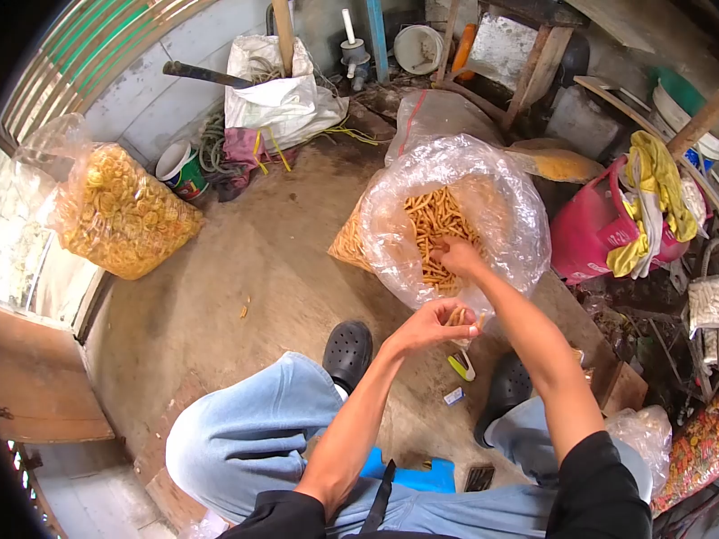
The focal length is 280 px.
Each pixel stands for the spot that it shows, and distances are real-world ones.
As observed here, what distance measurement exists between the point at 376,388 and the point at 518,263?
14.31 inches

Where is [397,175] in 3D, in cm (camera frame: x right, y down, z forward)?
(6.4, -16.5, 46.2)

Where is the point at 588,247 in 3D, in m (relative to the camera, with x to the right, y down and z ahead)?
(0.522, -0.058, 0.471)

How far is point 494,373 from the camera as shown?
2.037 ft

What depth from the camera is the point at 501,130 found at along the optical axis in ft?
2.485

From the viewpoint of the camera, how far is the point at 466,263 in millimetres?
470

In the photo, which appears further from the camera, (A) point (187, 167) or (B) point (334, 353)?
(A) point (187, 167)

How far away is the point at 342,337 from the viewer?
0.659 meters

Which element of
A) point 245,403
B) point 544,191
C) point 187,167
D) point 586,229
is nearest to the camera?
point 245,403

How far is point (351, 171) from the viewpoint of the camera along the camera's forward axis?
34.33 inches

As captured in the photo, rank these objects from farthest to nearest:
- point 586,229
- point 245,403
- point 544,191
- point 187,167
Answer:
1. point 187,167
2. point 544,191
3. point 586,229
4. point 245,403

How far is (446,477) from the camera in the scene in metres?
0.502

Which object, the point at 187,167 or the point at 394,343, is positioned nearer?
the point at 394,343

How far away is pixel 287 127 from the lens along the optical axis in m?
0.862

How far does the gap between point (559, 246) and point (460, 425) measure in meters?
0.559

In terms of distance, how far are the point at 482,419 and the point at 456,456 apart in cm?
13.9

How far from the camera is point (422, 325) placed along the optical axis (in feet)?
1.297

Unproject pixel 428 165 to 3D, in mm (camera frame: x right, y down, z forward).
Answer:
(120, -186, 456)

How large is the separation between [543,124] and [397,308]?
110.4 centimetres

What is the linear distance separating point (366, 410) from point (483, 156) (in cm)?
46.6

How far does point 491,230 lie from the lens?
0.512 meters

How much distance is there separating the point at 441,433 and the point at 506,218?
563mm
